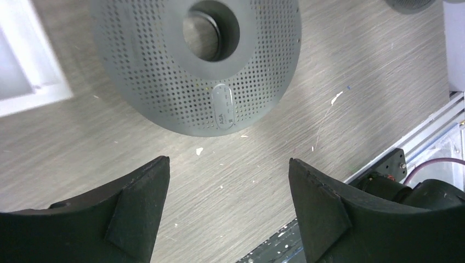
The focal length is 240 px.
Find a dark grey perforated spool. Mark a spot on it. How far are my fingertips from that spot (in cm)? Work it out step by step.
Where the fingertips would meet: pixel (228, 161), depth: about 14.9 cm
Dark grey perforated spool: pixel (204, 98), depth: about 22.5 cm
Forward = object depth - fingertip depth = 22.5 - 14.9 = 7.6 cm
Right of the fingertips: about -2.4 cm
Down from the fingertips: about -5.1 cm
Total distance = sqrt(forward^2 + right^2 + down^2) = sqrt(7.6^2 + (-2.4)^2 + (-5.1)^2) = 9.5 cm
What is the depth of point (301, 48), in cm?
33.3
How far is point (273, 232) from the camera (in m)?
0.384
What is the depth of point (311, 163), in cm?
38.5
